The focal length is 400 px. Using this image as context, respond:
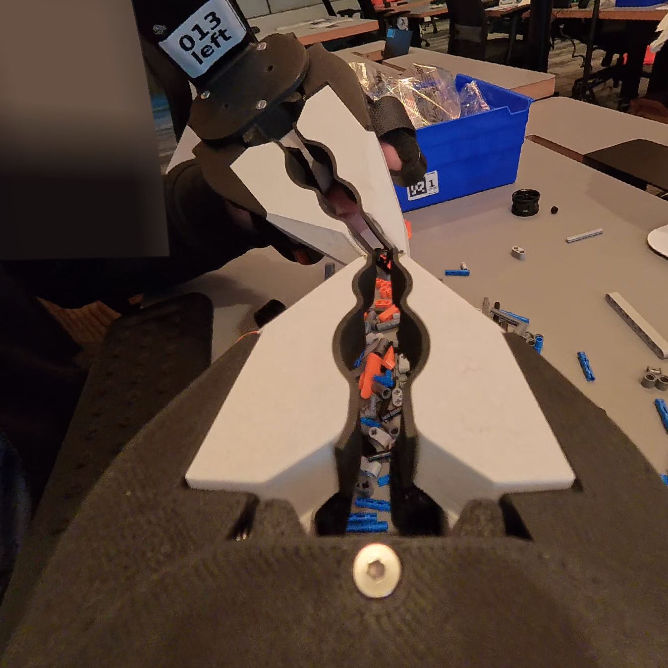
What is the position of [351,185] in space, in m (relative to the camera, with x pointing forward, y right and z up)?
(0.164, 0.008, 0.064)

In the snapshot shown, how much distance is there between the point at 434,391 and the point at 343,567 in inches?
1.44

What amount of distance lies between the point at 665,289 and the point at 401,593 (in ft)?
1.22

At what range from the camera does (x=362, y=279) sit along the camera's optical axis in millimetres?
116

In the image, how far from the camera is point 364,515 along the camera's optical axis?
23.8cm

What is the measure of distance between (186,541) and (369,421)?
225 mm

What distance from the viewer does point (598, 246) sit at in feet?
1.17

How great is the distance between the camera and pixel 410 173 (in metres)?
0.19

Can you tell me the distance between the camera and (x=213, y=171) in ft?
0.66

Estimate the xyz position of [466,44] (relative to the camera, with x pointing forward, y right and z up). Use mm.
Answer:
(2282, 848, 1855)

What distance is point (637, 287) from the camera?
309 millimetres

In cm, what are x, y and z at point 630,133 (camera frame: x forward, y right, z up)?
(51.7, 44.2, 30.2)

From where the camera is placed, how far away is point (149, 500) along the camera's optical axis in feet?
0.22

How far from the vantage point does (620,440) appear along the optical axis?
0.218ft

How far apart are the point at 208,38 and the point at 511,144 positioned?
15.06 inches

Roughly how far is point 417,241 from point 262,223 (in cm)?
21.6

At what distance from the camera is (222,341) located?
0.39 metres

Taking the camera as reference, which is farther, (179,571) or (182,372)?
(182,372)

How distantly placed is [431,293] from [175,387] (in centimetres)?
27.1
